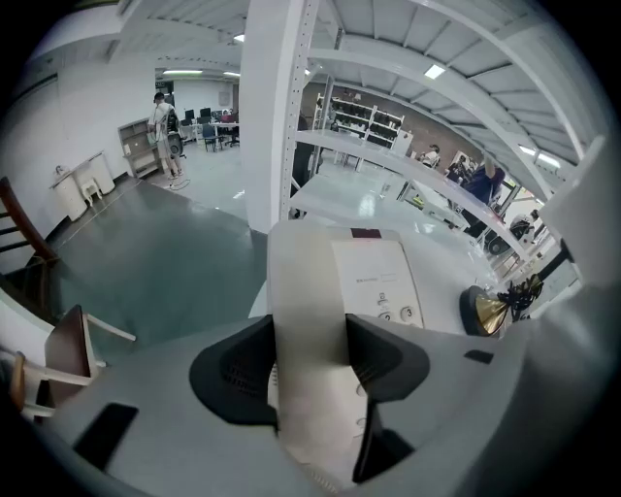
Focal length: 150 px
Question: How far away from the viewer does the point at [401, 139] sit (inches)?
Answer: 145.8 inches from the camera.

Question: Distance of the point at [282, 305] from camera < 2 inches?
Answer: No

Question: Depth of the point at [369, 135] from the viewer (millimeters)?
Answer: The point at [369, 135] sits about 4071 millimeters away.

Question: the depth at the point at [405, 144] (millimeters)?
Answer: The camera is 3757 millimeters from the point at [405, 144].

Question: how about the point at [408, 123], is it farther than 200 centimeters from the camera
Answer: Yes

